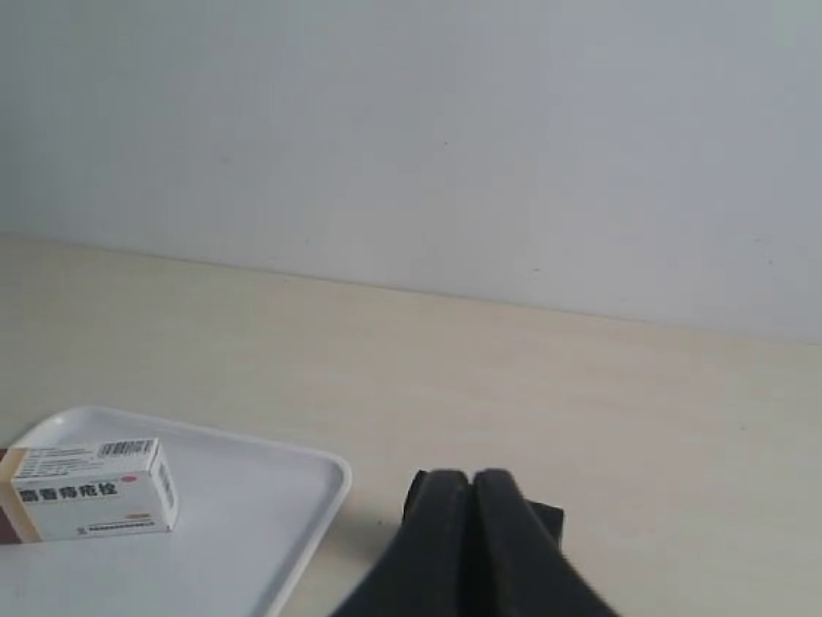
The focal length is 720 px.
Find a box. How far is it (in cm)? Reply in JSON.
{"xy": [111, 489], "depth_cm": 46.2}
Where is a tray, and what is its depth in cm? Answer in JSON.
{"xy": [161, 614], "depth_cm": 43.7}
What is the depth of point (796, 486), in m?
0.530
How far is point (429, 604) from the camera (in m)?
0.077
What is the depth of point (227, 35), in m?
0.657
